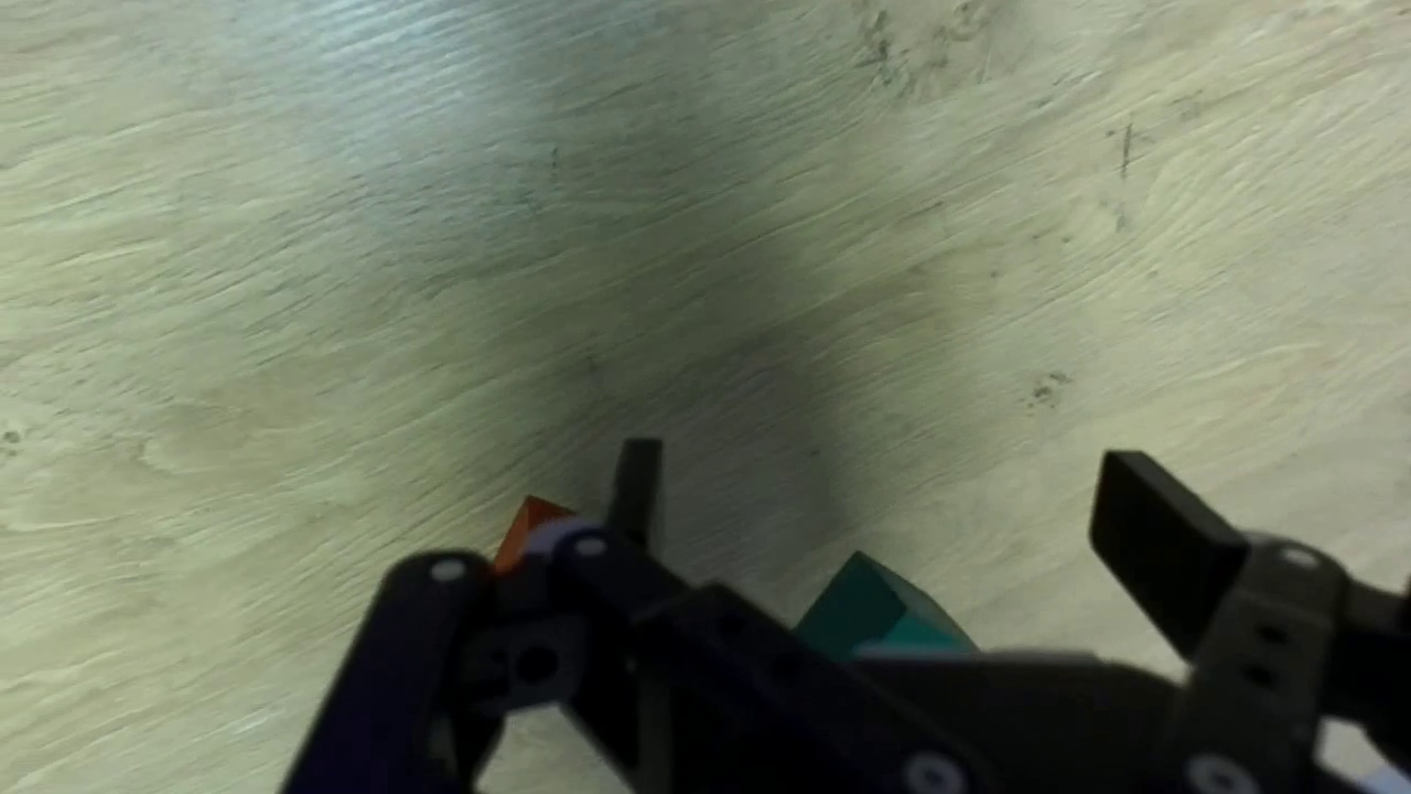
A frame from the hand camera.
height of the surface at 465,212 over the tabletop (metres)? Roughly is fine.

0.00 m

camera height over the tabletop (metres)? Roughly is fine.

0.30 m

